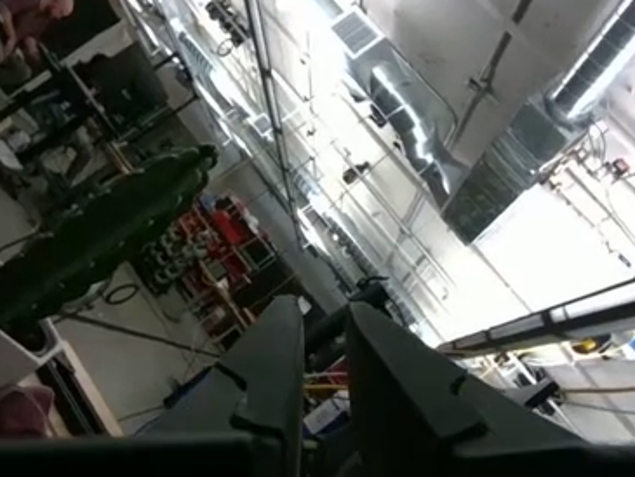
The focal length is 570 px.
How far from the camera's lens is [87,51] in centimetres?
471.9

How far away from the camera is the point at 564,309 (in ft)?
9.932

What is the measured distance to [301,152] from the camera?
5585 millimetres

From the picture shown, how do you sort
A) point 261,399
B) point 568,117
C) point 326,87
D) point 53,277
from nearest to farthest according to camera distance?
1. point 261,399
2. point 53,277
3. point 568,117
4. point 326,87

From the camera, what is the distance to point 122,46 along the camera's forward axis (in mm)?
4822

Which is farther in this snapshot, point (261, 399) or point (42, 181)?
point (42, 181)

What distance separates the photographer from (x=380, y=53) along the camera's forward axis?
164.57 inches

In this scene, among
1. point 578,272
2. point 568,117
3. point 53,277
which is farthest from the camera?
point 578,272

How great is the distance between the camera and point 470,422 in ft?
0.209

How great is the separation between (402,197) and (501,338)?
1738mm

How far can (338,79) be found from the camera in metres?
4.850

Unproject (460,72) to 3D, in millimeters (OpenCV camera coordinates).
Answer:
(942, -1108, 3795)

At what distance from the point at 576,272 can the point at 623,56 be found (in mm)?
1685

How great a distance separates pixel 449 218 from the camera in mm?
4431

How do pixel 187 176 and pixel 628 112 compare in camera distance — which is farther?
pixel 628 112

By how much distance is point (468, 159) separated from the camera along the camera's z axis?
440.4cm

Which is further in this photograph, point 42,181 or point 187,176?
point 42,181

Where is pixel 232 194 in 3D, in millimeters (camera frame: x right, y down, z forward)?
(-847, -437, 5503)

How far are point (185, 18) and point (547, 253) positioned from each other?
3.853 m

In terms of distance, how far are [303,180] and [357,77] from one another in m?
1.534

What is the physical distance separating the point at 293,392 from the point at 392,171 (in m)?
5.167

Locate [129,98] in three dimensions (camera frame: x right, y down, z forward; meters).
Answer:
(-1.640, -1.219, 4.777)

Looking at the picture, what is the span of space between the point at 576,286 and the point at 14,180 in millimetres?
4062
